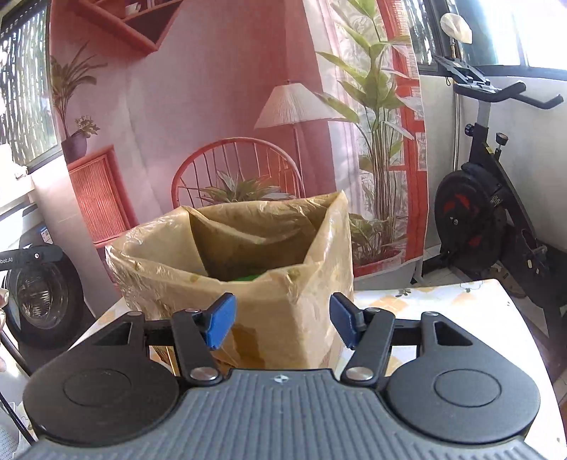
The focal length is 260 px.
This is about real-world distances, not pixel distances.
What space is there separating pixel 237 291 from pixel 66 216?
1.329 m

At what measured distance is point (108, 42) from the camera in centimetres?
51.4

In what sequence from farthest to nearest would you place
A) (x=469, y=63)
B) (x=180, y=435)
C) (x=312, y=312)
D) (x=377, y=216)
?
(x=469, y=63) > (x=377, y=216) > (x=312, y=312) > (x=180, y=435)

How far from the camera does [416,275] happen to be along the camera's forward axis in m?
1.142

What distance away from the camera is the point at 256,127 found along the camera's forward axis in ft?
2.378

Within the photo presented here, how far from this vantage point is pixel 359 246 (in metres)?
0.954

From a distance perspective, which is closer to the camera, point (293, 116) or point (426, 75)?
point (293, 116)

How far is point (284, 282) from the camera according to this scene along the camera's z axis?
19.1cm

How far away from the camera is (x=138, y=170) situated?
0.698 m

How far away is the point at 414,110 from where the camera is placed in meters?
0.787

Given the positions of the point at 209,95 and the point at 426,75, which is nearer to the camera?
the point at 209,95

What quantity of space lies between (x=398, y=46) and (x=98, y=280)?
1.727m

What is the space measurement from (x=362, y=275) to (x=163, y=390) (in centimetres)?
102.6

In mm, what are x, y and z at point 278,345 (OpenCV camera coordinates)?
(-3, 99, 219)

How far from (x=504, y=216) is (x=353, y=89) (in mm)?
764

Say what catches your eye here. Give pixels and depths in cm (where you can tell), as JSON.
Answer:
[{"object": "washing machine", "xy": [39, 301]}, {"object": "exercise bike", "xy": [489, 212], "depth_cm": 81.9}, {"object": "green snack packet", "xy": [248, 277]}]

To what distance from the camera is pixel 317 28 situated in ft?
2.060

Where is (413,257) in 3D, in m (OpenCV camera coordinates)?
(0.562, 0.102, 1.031)
